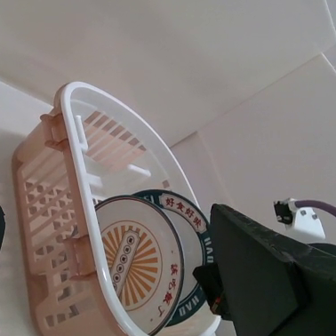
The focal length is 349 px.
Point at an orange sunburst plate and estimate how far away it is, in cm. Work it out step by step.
Location: (137, 258)
Edge pixels: (131, 197), (162, 329)
Span in the image = √((162 - 131)² + (329 - 197)²) = 136 px
Actual span ≈ 17.3 cm
Depth = focal length · actual span / span in the image = 349 · 17.3 / 136 = 44.4 cm
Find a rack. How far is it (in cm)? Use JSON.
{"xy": [53, 222], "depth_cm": 44.6}
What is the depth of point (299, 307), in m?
0.077
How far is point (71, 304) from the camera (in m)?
0.401
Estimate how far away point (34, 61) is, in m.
0.654
